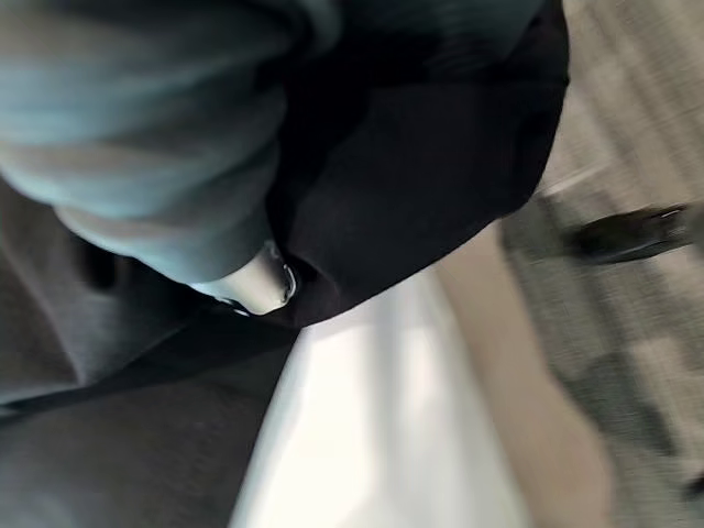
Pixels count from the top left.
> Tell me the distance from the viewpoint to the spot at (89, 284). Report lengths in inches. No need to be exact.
about 3 in
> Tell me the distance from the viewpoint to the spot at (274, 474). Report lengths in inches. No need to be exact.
about 4 in
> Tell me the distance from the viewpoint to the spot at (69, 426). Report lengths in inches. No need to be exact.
about 4 in
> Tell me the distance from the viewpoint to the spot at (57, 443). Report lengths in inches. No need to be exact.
about 4 in
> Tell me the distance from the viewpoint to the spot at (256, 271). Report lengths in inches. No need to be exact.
about 3 in
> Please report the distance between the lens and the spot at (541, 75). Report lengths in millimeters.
about 61 mm
